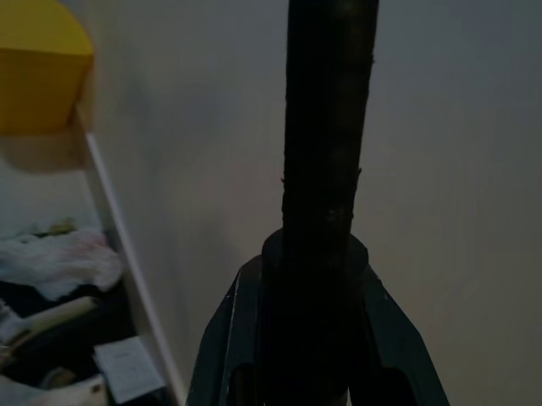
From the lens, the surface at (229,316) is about 0.073 metres away.
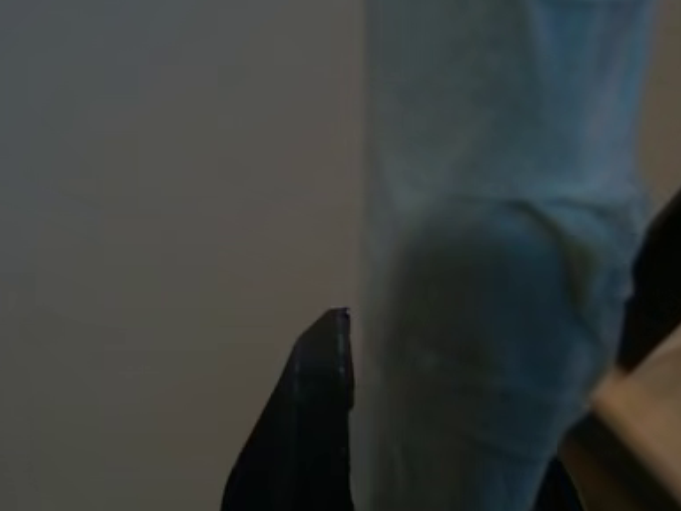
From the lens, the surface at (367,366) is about 0.062 metres away.
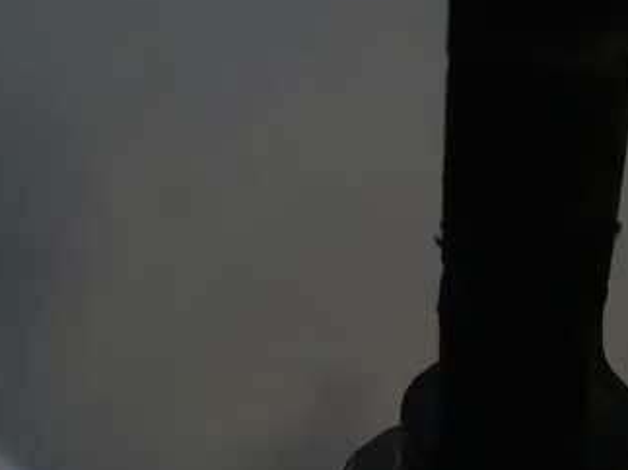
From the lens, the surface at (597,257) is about 0.060 metres away.
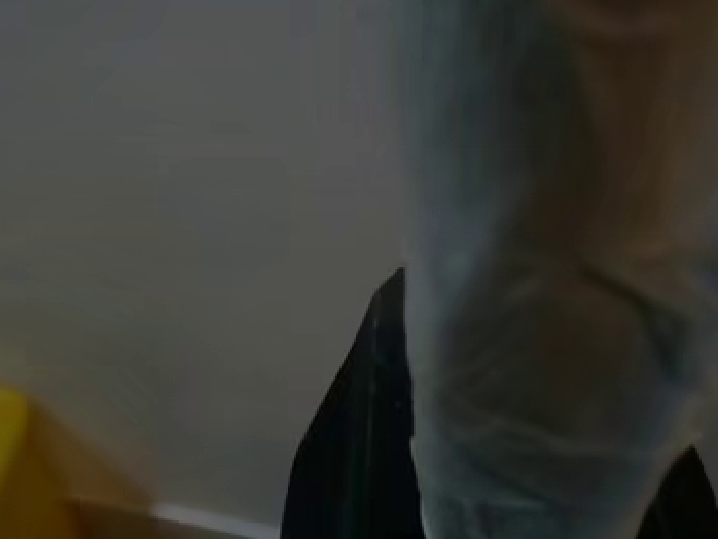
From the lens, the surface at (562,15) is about 0.045 metres away.
